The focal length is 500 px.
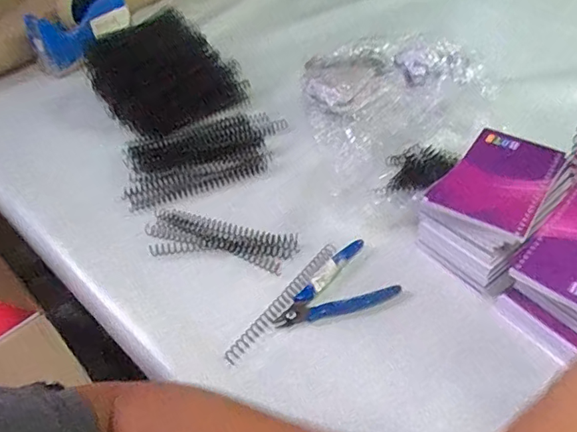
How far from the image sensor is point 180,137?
0.63m

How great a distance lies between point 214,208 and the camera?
562mm

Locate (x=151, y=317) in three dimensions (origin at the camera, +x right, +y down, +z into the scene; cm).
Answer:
(-12.8, 9.5, 46.5)

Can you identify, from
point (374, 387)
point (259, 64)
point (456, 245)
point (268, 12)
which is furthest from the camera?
point (268, 12)

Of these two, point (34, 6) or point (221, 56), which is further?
point (34, 6)

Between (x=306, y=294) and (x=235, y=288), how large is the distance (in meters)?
0.07

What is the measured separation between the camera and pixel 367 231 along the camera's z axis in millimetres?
518

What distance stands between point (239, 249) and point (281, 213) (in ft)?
0.21

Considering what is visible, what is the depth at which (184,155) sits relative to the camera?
0.62 m

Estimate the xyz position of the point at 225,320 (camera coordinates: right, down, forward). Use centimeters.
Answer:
(-5.7, 9.4, 44.9)

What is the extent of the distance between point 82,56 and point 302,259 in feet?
1.59

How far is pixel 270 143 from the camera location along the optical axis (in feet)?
2.08

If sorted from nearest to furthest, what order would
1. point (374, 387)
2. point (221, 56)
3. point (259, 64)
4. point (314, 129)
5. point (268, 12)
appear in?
1. point (374, 387)
2. point (314, 129)
3. point (221, 56)
4. point (259, 64)
5. point (268, 12)

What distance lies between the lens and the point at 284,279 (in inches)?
18.91

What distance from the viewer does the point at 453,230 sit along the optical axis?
0.46m

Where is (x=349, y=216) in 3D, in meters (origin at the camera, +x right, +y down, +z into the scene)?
(0.064, 0.000, 0.519)

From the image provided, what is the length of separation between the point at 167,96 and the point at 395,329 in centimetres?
44.7

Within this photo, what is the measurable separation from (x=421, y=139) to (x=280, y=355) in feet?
1.01

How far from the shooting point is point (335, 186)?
52.0cm

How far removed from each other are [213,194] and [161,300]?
153 mm

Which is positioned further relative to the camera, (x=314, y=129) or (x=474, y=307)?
(x=314, y=129)

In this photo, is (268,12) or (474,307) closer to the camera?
(474,307)

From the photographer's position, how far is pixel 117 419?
0.27 meters
